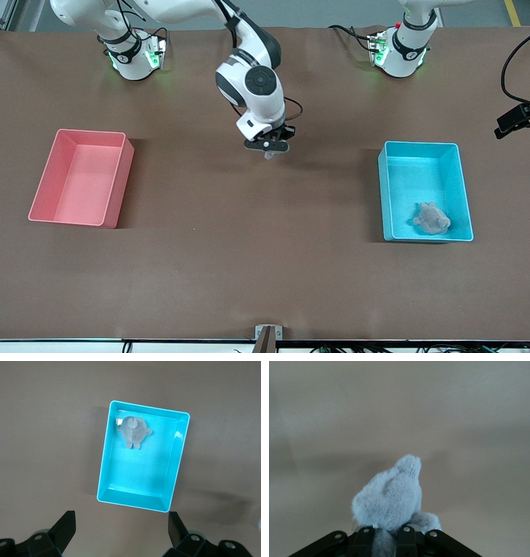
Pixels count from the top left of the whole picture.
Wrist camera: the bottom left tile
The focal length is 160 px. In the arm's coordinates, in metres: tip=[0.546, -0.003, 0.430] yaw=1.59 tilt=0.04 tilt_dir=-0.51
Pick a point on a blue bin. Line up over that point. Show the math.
Blue bin: at (105, 467)
Going straight down, the gripper lands at: (131, 463)
Offset right in the image ≈ -0.089 m
Offset up in the image ≈ -0.004 m
Image right, in the arm's axes = (cos(yaw), sin(yaw)) = (cos(1.59), sin(1.59)) = (-0.019, 1.000)
Image up, in the arm's axes = (-sin(yaw), cos(yaw)) = (-1.000, -0.019)
Move = offset right × image right + offset up × image up = -0.089 × (-0.019, 1.000) + (-0.004) × (-1.000, -0.019) = (0.006, -0.089) m
Target = tip + move = (0.546, -0.003) + (0.006, -0.089) = (0.552, -0.092) m
Distance to move = √(0.006² + (-0.089)²) = 0.089 m
Lined up already (within 0.02 m)? 0.089 ≥ 0.02, so no
